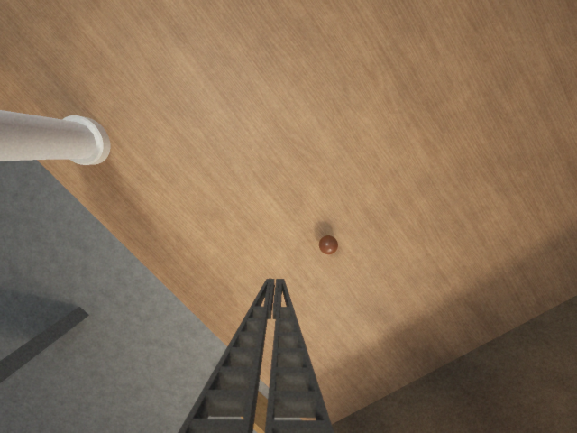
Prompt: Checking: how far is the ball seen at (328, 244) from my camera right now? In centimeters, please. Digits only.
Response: 44

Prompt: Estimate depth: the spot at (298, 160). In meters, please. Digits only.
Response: 0.44

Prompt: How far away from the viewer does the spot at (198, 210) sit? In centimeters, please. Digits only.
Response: 47

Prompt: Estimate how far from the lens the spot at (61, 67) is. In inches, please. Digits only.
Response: 16

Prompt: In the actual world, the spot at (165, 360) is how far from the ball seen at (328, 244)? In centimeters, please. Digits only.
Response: 175

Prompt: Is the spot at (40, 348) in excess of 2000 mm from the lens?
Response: no

